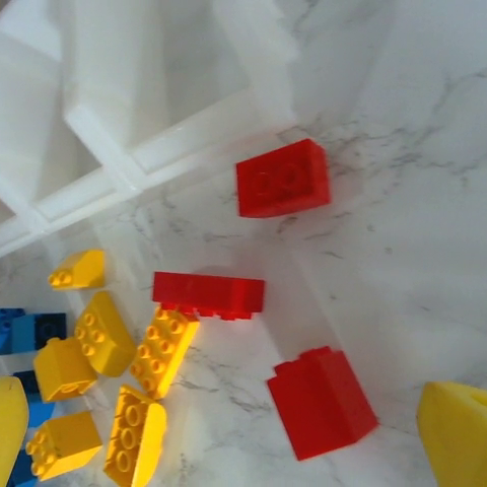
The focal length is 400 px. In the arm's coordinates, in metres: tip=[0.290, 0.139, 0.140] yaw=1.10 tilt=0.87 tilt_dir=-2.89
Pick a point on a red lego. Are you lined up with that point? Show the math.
Red lego: at (323, 405)
Spot straight below the gripper: (388, 360)
Error right in the picture ≈ -0.021 m
Error up in the picture ≈ -0.018 m
Picture right, in the arm's axes = (cos(yaw), sin(yaw)) = (cos(1.10), sin(1.10)) = (0.454, 0.891)
Picture up, in the arm's axes = (-sin(yaw), cos(yaw)) = (-0.891, 0.454)
Move = error right · picture right + error up · picture up = -0.021 · (0.454, 0.891) + (-0.018) · (-0.891, 0.454) = (0.007, -0.027) m
Target = tip + move = (0.290, 0.139) + (0.007, -0.027) = (0.297, 0.112) m
Distance to move = √(0.007² + (-0.027)²) = 0.028 m
Lined up (within 0.02 m)? 0.028 ≥ 0.02, so no
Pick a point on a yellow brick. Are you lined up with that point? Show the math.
Yellow brick: at (63, 445)
Spot straight below the gripper: (388, 360)
Error right in the picture ≈ -0.228 m
Error up in the picture ≈ -0.073 m
Picture right, in the arm's axes = (cos(yaw), sin(yaw)) = (cos(1.10), sin(1.10)) = (0.454, 0.891)
Picture up, in the arm's axes = (-sin(yaw), cos(yaw)) = (-0.891, 0.454)
Move = error right · picture right + error up · picture up = -0.228 · (0.454, 0.891) + (-0.073) · (-0.891, 0.454) = (-0.038, -0.236) m
Target = tip + move = (0.290, 0.139) + (-0.038, -0.236) = (0.252, -0.097) m
Distance to move = √((-0.038)² + (-0.236)²) = 0.239 m
Lined up (within 0.02 m)? 0.239 ≥ 0.02, so no
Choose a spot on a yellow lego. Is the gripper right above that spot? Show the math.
Yellow lego: at (140, 416)
Spot straight below the gripper: (388, 360)
Error right in the picture ≈ -0.152 m
Error up in the picture ≈ -0.043 m
Picture right, in the arm's axes = (cos(yaw), sin(yaw)) = (cos(1.10), sin(1.10)) = (0.454, 0.891)
Picture up, in the arm's axes = (-sin(yaw), cos(yaw)) = (-0.891, 0.454)
Move = error right · picture right + error up · picture up = -0.152 · (0.454, 0.891) + (-0.043) · (-0.891, 0.454) = (-0.031, -0.155) m
Target = tip + move = (0.290, 0.139) + (-0.031, -0.155) = (0.259, -0.016) m
Distance to move = √((-0.031)² + (-0.155)²) = 0.158 m
Lined up (within 0.02 m)? 0.158 ≥ 0.02, so no
